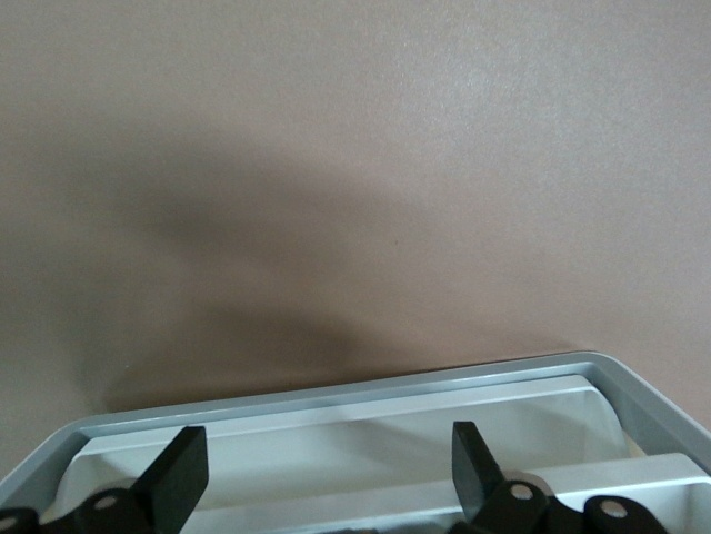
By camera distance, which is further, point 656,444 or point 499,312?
point 499,312

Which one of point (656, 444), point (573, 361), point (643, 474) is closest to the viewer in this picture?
point (643, 474)

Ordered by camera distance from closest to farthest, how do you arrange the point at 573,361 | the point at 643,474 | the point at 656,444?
the point at 643,474 → the point at 656,444 → the point at 573,361

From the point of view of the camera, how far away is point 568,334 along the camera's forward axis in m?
0.213

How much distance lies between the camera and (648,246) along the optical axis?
19.9 cm

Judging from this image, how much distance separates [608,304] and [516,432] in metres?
0.076

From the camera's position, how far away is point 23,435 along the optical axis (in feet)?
0.772

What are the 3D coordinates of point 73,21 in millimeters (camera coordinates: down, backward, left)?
(-101, -173, 115)

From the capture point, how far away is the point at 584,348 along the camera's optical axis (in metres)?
0.215

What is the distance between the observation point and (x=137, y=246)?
0.661 feet

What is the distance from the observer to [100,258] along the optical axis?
0.203 meters

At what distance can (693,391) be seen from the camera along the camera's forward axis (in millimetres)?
223

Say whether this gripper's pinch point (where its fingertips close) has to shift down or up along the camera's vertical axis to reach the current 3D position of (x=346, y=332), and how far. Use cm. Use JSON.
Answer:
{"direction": "up", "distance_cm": 3.2}

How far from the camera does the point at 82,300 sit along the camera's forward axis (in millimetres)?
210

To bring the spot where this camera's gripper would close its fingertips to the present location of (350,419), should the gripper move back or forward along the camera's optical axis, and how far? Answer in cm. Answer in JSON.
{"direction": "forward", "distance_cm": 3.4}

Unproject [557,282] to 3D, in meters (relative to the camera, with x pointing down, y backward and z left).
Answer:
(0.005, -0.205, -0.095)

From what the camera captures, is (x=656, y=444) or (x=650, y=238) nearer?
(x=656, y=444)

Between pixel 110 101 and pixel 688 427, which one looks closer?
pixel 688 427

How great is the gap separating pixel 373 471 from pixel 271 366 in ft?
0.235

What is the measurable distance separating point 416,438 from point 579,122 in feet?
0.518

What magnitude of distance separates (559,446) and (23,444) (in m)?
0.283

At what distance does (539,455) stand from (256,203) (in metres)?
0.178

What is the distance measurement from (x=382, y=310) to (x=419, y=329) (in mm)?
21

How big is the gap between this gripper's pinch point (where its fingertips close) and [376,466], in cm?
5.4

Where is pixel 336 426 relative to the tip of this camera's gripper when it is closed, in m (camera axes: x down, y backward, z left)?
(0.010, -0.036, 0.000)

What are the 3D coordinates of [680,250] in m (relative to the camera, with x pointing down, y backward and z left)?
(-0.010, -0.199, -0.150)

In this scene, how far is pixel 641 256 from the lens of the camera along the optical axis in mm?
200
